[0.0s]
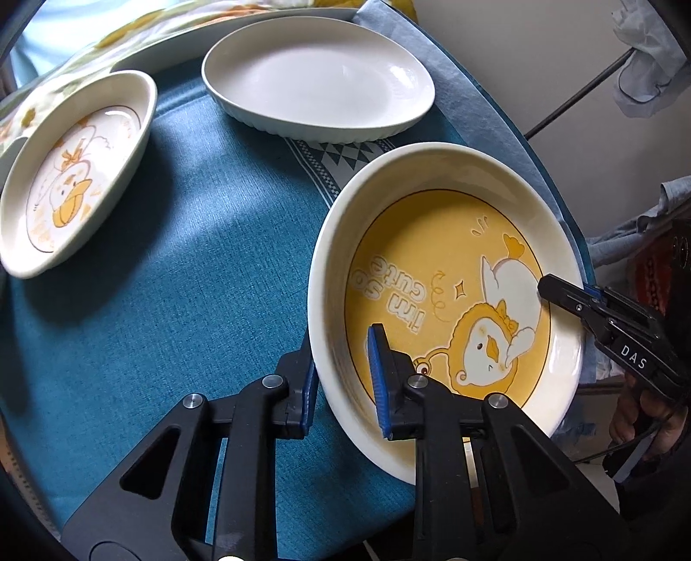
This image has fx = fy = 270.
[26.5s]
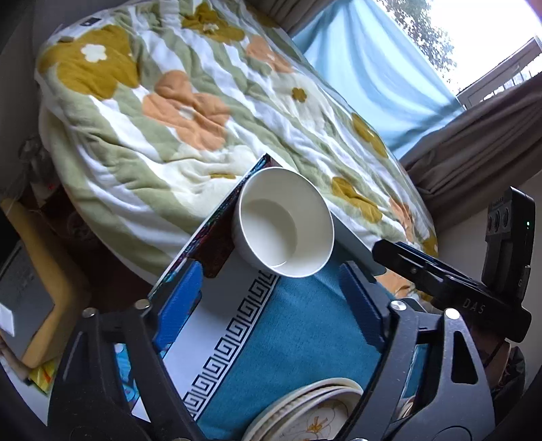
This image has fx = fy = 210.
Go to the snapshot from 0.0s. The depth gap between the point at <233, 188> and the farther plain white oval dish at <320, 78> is forty-two millimetres.
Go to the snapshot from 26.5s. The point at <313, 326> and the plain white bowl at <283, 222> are one hundred fifty-four millimetres apart.
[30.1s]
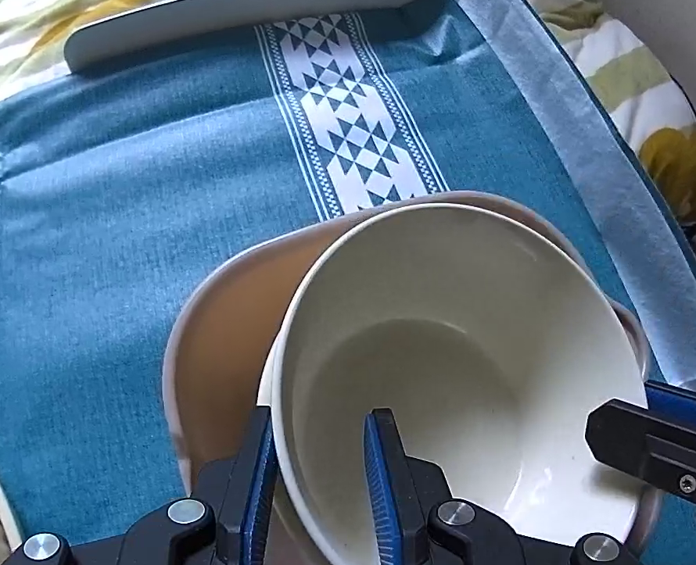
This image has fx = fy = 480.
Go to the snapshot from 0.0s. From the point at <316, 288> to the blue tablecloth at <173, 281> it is ninety millimetres.
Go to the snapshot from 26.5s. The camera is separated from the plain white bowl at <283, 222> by two hundred seventy-nine millimetres.
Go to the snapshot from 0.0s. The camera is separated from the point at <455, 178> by one hundred fifty-eight millimetres.
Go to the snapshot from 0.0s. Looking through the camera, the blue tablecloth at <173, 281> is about one hundred twenty-nine millimetres away.
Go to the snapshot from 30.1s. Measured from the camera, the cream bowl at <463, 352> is one hundred sixty-four millimetres away.
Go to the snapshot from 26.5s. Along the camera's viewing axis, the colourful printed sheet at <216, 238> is two hundred thirty-one millimetres out.
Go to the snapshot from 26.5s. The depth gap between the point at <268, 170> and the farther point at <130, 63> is one hundred forty-nine millimetres.
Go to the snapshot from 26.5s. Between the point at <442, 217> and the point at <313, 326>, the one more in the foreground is the point at <313, 326>.
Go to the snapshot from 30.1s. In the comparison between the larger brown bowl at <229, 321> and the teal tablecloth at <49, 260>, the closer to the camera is the larger brown bowl.
